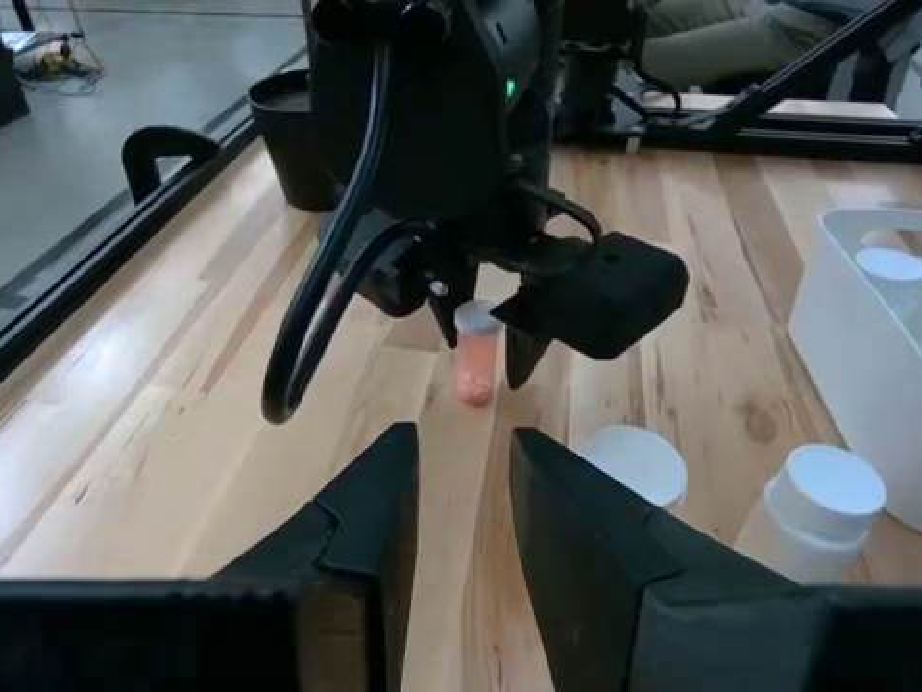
(1) Mirror the photo across its vertical centre line. From the bottle at [819, 508], which way is the white cap at [630, 452] now, right or left?
Solution: right
(2) If the bottle at [819, 508] slid sideways at a constant speed, which way, left or right, would get it out of the photo sooner?
Solution: right
